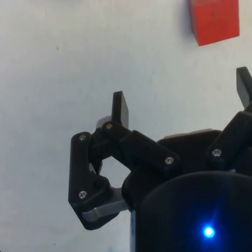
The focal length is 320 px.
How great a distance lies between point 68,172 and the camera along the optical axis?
1.885ft

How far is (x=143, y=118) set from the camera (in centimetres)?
50.5

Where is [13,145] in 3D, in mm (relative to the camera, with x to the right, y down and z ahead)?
(-183, 31, 533)

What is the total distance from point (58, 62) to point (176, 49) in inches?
6.41

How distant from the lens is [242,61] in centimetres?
44.7

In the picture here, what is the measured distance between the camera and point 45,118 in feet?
1.646

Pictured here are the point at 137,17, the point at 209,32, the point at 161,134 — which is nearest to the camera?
the point at 209,32

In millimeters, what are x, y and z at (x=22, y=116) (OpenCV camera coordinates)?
(-157, -14, 499)

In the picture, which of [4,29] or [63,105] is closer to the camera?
[4,29]

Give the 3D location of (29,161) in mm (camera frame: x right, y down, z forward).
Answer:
(-165, 61, 556)

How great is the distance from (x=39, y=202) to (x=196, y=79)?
381 mm

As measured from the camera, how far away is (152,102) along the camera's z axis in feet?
1.601

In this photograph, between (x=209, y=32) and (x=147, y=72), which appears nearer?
(x=209, y=32)

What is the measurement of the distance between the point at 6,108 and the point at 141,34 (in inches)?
9.03

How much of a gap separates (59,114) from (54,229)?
298 mm

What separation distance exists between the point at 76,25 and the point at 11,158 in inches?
10.34

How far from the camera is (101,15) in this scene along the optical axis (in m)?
0.407

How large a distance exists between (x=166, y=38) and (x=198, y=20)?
0.071 meters

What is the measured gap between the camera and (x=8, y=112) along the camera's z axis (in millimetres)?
494

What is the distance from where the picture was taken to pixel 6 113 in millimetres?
495

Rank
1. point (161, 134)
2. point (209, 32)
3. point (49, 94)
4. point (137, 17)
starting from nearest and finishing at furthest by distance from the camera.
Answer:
point (209, 32) < point (137, 17) < point (49, 94) < point (161, 134)

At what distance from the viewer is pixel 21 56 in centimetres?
43.9

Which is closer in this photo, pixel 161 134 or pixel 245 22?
pixel 245 22
